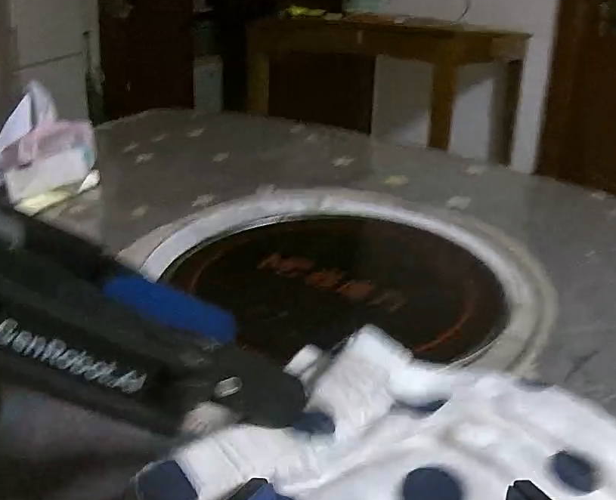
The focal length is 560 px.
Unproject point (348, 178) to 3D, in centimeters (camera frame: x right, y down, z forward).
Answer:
(3.9, -7.3, 56.8)

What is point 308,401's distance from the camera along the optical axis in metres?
0.183

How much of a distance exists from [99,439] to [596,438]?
218 mm

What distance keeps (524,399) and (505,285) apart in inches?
7.65

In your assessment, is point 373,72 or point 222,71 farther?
point 222,71

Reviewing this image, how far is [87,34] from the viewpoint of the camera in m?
3.426

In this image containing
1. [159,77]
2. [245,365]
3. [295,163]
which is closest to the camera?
[245,365]

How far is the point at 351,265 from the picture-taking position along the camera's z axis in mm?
404

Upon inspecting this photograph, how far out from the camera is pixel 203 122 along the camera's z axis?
2.689 ft

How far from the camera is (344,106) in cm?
269.7

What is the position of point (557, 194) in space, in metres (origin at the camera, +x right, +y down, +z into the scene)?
(0.258, -0.066, 0.549)

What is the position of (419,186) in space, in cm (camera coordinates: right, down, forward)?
(10.8, -6.5, 54.7)

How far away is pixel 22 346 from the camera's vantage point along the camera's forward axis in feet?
0.323

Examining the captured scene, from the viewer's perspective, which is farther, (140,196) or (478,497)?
(140,196)

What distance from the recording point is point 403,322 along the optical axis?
1.102 feet

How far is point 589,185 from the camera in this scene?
2.256 m

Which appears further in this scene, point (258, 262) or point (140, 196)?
point (140, 196)

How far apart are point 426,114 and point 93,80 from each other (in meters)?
2.393

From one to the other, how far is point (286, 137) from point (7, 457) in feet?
1.818

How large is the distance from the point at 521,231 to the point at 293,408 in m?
0.344

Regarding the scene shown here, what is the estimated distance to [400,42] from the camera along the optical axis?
62.53 inches

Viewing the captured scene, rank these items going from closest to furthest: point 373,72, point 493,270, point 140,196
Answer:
point 493,270 < point 140,196 < point 373,72

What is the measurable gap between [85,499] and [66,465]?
0.081ft
